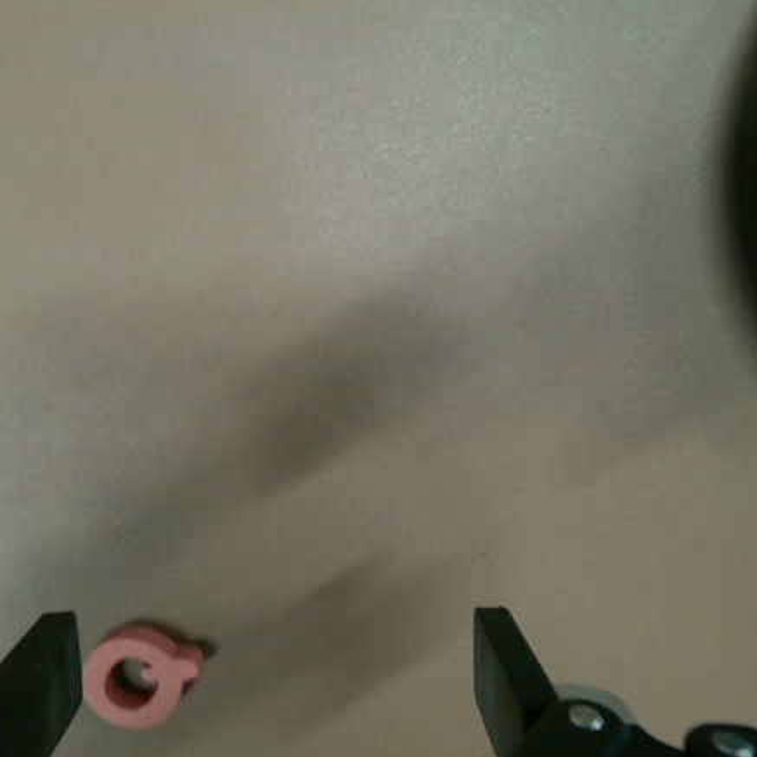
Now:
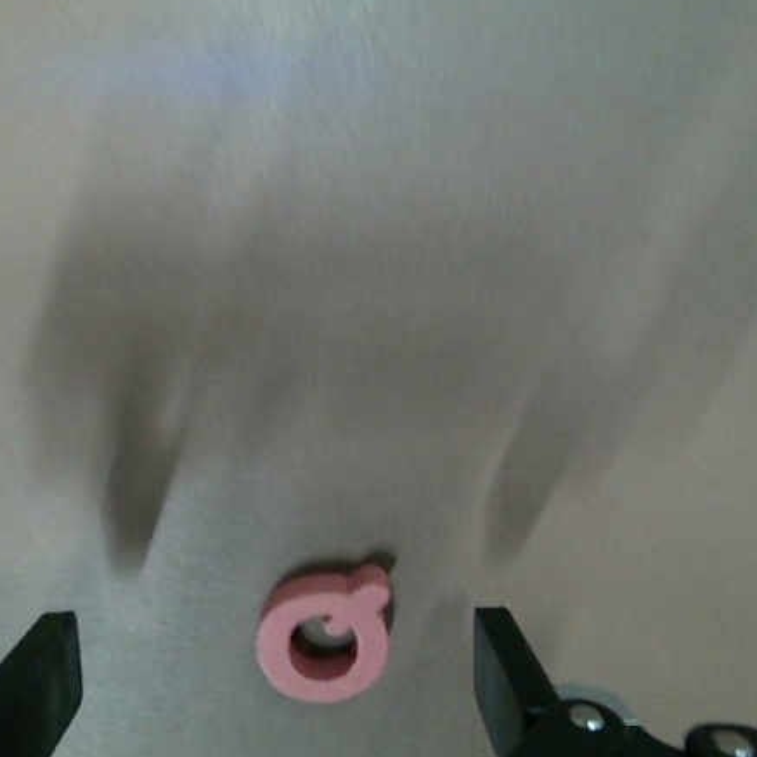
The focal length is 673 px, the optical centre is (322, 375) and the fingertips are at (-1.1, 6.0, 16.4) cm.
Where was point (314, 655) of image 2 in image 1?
[122, 686]
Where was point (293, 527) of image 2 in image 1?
[163, 592]
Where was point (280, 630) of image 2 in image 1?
[112, 655]
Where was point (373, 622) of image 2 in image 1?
[175, 685]
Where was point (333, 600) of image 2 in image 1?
[159, 656]
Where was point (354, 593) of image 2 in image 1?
[175, 659]
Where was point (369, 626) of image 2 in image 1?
[171, 686]
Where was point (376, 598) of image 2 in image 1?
[187, 671]
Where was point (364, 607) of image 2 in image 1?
[176, 672]
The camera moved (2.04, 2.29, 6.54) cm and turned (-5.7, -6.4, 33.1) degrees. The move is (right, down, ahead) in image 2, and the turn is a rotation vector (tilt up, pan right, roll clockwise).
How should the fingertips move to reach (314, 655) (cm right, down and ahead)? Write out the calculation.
Same point in image 1: (122, 686)
Lens distortion: small
With the camera's turn undone = (122, 686) rotated by (5.7, 6.4, -33.1) degrees = (375, 642)
Shift in x = 375 - 314 = 61 px
Pixels from centre = 375 - 322 = 53 px
Depth = (focal length · move right - pixels from centre · move ahead) / shift = (673 · 2.04 - 53 · 6.54) / 61 = (1372.92 - 346.62) / 61 = 1026.3 / 61 = 16.8 cm
Right of the camera = (x - centre x) · depth / focal length = (314 - 322) · 16.8 / 673 = -0.2 cm
Down from the camera = (y - centre y) · depth / focal length = (655 - 375) · 16.8 / 673 = 7.0 cm
From the fingertips = (right, down, depth) - fingertips = (-0.2, 7.0, 16.8) - (-1.1, 6.0, 16.4) = (0.9, 1.0, 0.4) cm
Between the fingers? maybe
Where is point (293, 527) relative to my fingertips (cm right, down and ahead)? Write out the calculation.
Same point in image 1: (163, 592)
Lens distortion: small
With the camera's turn undone = (163, 592) rotated by (5.7, 6.4, -33.1) degrees = (359, 550)
Shift in x = 359 - 293 = 66 px
Pixels from centre = 359 - 322 = 37 px
Depth = (focal length · move right - pixels from centre · move ahead) / shift = (673 · 2.04 - 37 · 6.54) / 66 = (1372.92 - 241.98) / 66 = 1130.94 / 66 = 17.1 cm
Right of the camera = (x - centre x) · depth / focal length = (293 - 322) · 17.1 / 673 = -0.7 cm
Down from the camera = (y - centre y) · depth / focal length = (527 - 375) · 17.1 / 673 = 3.9 cm
From the fingertips = (right, down, depth) - fingertips = (-0.7, 3.9, 17.1) - (-1.1, 6.0, 16.4) = (0.4, -2.1, 0.7) cm
Between the fingers? no
